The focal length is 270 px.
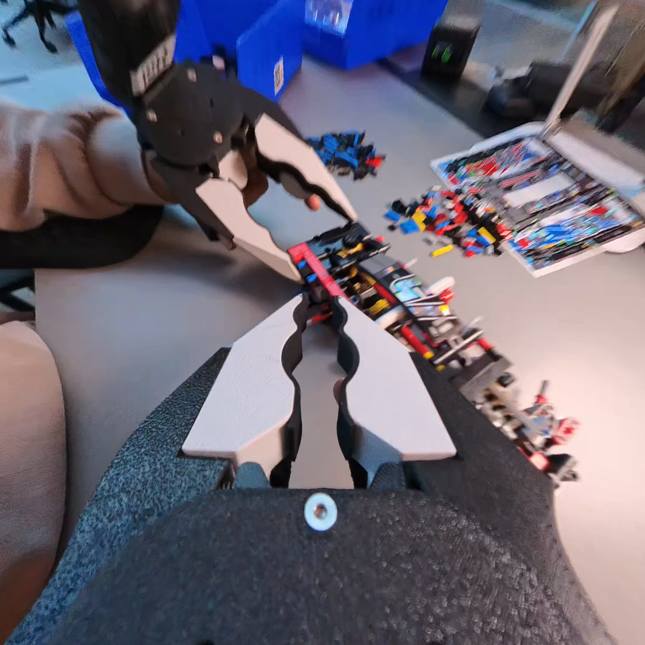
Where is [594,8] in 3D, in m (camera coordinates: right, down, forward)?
(2.477, -2.860, 2.468)

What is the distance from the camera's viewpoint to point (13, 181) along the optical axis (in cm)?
22.6

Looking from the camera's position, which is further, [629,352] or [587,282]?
[587,282]

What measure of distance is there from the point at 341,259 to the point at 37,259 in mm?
293

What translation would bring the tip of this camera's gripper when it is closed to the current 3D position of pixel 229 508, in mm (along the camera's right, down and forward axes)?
(-17, 49, -103)

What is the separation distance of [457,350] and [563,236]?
0.25 m

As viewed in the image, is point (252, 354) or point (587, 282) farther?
point (587, 282)

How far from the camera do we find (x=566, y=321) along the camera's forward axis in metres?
0.25

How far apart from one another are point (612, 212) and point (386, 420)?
0.42 m

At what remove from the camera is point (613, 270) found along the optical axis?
281 mm

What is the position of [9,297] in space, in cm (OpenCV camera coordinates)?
(-43.9, -3.6, 38.0)

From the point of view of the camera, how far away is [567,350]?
9.30 inches

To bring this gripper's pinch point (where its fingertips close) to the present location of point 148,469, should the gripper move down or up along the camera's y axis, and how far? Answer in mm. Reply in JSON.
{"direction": "down", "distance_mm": 47}

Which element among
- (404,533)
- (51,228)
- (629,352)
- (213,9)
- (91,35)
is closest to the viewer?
(404,533)

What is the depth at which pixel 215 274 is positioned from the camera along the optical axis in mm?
270

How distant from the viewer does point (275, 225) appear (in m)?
0.30

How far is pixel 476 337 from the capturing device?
0.17 meters

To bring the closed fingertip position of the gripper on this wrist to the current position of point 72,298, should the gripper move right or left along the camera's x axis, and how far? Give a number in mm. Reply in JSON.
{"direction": "left", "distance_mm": 233}

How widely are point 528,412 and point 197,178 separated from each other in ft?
0.94

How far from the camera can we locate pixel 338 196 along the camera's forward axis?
0.728 ft

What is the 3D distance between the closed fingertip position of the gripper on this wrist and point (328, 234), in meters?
0.10

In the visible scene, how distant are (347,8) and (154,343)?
76.2 centimetres

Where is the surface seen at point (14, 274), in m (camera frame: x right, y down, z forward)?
(-0.373, -0.058, 0.328)

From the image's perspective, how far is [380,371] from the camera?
86 millimetres

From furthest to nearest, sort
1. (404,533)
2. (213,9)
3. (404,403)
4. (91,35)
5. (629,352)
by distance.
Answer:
(213,9)
(629,352)
(91,35)
(404,403)
(404,533)

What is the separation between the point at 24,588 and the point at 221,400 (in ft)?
0.63

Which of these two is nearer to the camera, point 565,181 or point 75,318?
point 75,318
